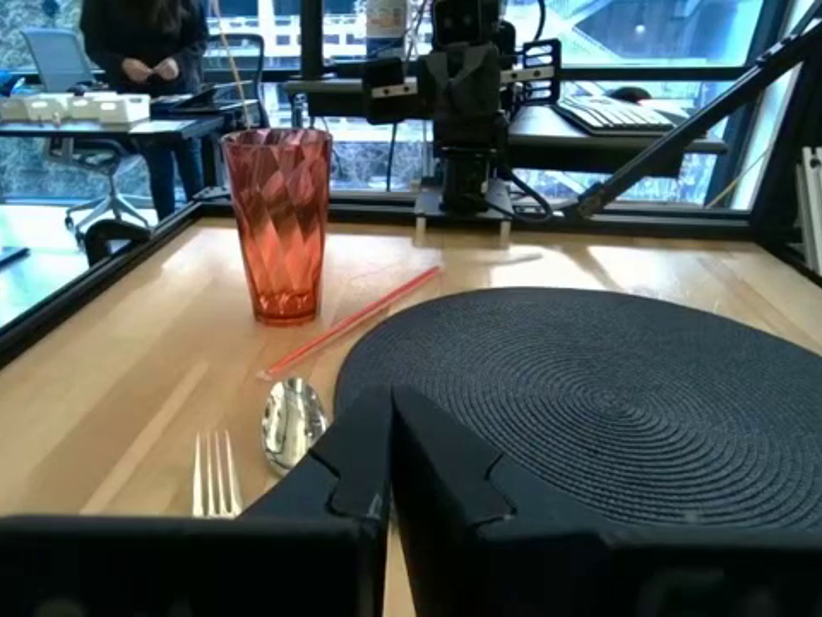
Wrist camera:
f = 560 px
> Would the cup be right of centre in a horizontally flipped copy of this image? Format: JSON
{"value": "yes"}
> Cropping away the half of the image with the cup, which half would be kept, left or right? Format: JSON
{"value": "right"}
